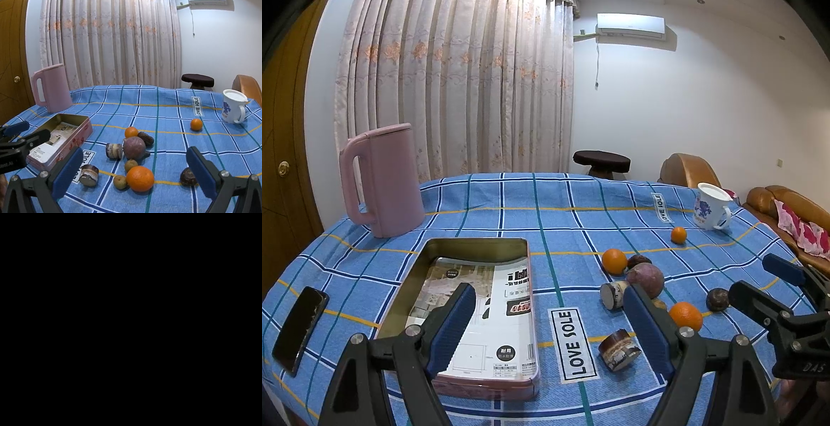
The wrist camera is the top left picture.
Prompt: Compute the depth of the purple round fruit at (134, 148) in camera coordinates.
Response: about 226 millimetres

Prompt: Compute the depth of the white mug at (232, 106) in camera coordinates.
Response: about 300 millimetres

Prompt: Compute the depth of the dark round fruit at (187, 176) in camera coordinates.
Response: about 168 millimetres

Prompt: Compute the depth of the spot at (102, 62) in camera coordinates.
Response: about 1351 millimetres

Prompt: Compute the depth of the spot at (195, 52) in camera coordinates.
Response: about 2157 millimetres

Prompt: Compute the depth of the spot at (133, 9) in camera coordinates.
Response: about 1301 millimetres

